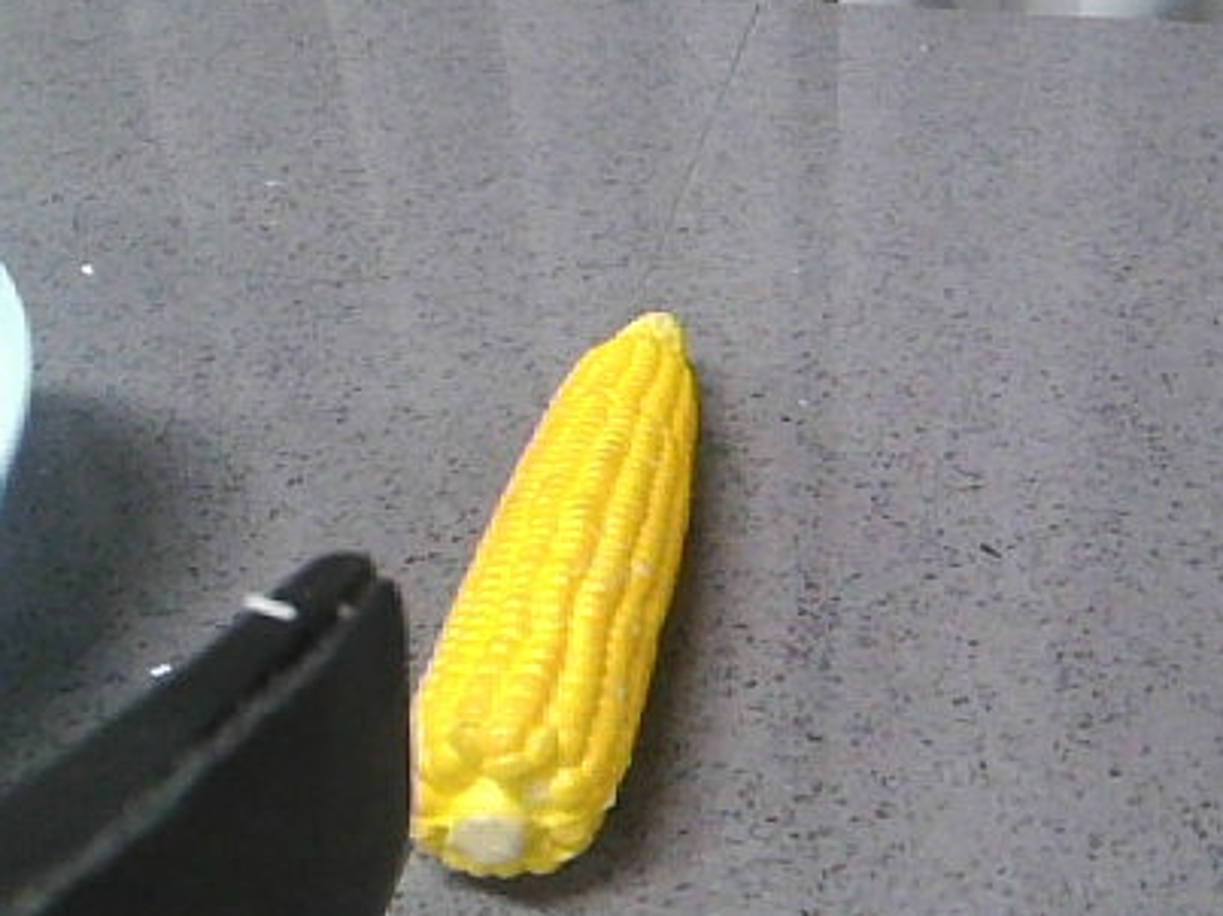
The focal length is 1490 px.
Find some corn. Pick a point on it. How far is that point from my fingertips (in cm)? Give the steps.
Where the fingertips would meet: pixel (851, 650), depth ≈ 11.7 cm
Corn: pixel (565, 596), depth ≈ 32.4 cm
Ahead = object depth − fingertip depth = 32.4 − 11.7 = 20.7 cm
Right of the fingertips ≈ -5.6 cm
Down from the fingertips ≈ 4.5 cm
Total distance = √(ahead² + right² + down²) = √(20.7² + (-5.6)² + 4.5²) = 21.9 cm
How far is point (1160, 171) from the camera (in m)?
0.580
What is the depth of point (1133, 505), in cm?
42.1
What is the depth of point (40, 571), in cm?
39.8
